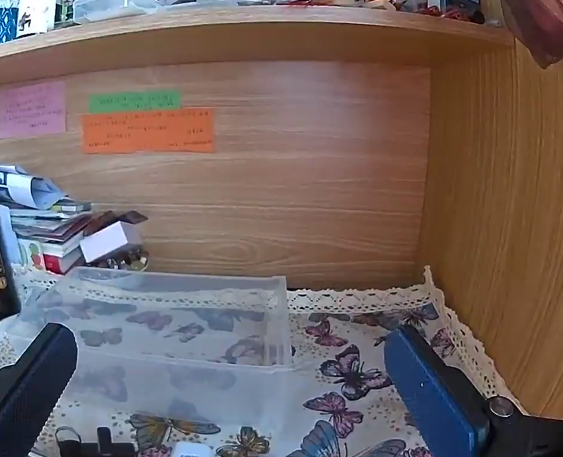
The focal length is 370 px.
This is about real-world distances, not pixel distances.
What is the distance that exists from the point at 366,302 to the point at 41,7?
0.53 metres

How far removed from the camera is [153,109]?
48.1 cm

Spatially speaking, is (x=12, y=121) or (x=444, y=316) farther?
(x=12, y=121)

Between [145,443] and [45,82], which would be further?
[45,82]

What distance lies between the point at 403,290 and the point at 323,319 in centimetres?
12.3

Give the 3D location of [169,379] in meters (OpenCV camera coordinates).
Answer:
(-0.085, 0.119, 0.260)

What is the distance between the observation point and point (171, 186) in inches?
20.33

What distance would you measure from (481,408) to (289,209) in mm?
471

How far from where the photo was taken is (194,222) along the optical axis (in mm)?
532

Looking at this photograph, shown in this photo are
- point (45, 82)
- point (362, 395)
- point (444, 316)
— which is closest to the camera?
point (362, 395)

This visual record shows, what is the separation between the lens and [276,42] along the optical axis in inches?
13.83

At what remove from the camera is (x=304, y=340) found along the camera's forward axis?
0.41 metres

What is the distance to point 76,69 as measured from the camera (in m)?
0.41

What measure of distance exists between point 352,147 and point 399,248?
0.17m

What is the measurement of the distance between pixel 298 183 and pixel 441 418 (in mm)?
461

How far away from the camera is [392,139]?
502mm

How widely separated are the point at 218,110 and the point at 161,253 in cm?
23.4

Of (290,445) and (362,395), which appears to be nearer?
(290,445)

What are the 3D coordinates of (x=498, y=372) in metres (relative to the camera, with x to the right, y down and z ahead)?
(0.221, 0.140, 0.299)

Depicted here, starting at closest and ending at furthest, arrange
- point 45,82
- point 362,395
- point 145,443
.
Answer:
point 145,443
point 362,395
point 45,82

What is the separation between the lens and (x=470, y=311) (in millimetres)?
372

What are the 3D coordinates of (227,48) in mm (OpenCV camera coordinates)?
(-55, -201, 370)

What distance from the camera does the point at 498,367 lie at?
0.30 metres
